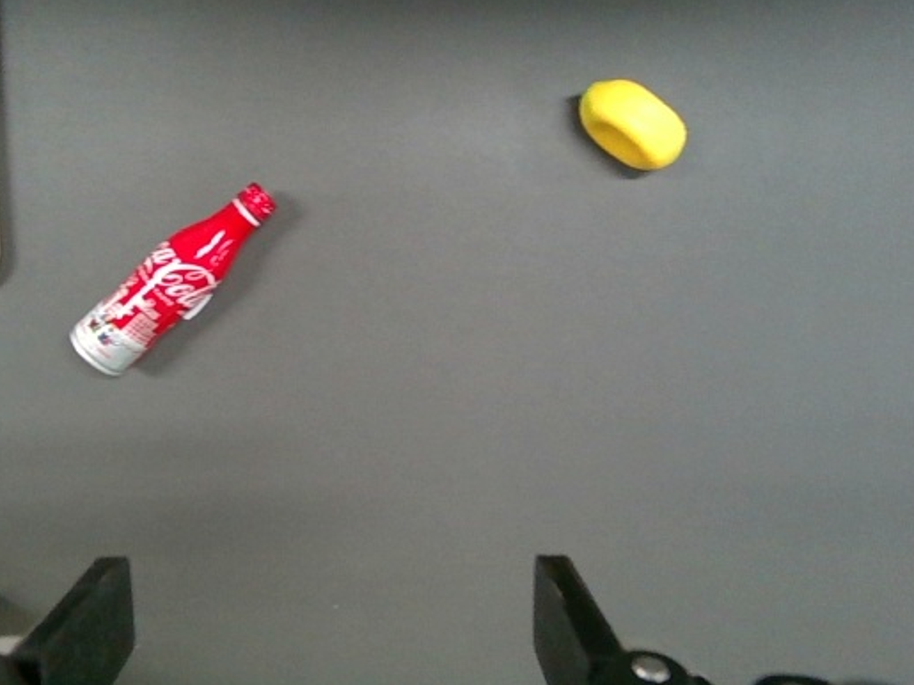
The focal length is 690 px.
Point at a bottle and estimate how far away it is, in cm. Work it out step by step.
Location: (173, 284)
Opposite edges: (90, 363), (267, 194)
Apparent span = sqrt((267 - 90)^2 + (363 - 194)^2) = 245 px
Actual span: about 18.7 cm
Distance = focal length * actual span / apparent span = 690 * 18.7 / 245 = 52.7 cm
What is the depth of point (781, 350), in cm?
57.2
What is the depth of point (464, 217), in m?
0.56
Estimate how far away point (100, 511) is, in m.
0.58
